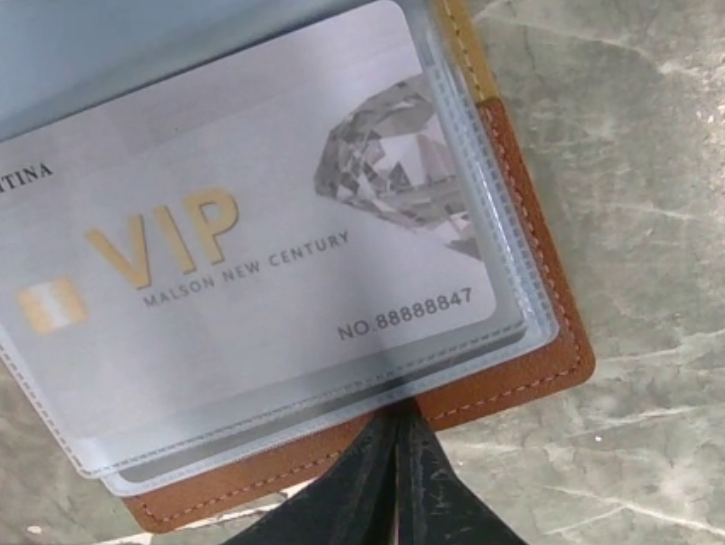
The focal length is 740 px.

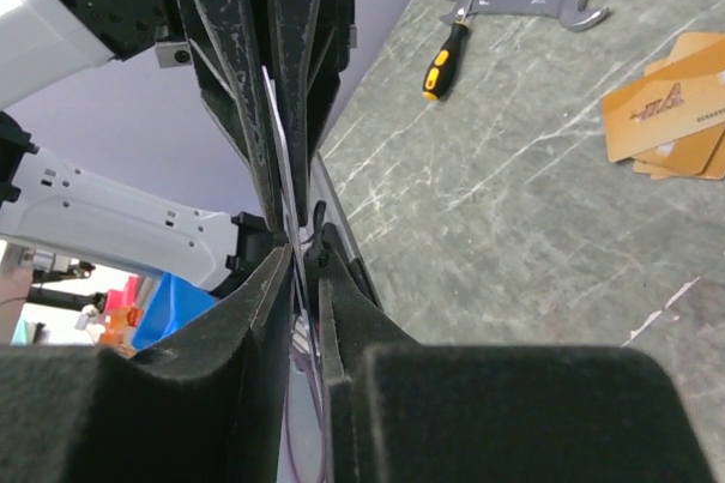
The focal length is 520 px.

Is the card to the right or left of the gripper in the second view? right
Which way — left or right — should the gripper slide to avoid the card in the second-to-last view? right
